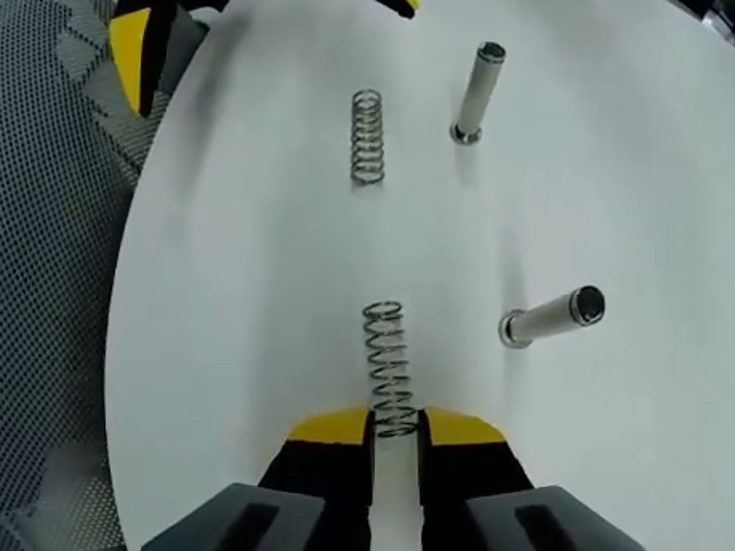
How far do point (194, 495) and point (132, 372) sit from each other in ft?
0.222

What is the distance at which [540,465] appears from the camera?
0.116 meters

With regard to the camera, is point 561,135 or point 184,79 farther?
point 184,79

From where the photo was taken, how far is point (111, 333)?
14.3cm

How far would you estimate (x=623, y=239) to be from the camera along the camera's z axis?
14.3cm

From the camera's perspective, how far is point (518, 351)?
13.1cm

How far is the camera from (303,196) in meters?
0.156

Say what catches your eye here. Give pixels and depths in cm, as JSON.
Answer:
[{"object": "spring", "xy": [386, 356], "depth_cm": 13.4}]

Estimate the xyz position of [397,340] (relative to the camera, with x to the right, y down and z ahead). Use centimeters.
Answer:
(1.2, 2.6, 13.5)

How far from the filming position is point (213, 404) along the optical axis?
0.430 feet

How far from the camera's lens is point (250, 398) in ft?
0.431

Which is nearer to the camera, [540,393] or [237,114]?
[540,393]

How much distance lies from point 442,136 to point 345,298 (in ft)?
0.318

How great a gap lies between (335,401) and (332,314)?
0.036 metres

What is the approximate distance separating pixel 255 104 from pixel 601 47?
0.288 meters

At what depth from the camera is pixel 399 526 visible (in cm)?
11.3

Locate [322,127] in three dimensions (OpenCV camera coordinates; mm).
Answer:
(-25, -79, 168)

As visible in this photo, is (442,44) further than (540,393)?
Yes
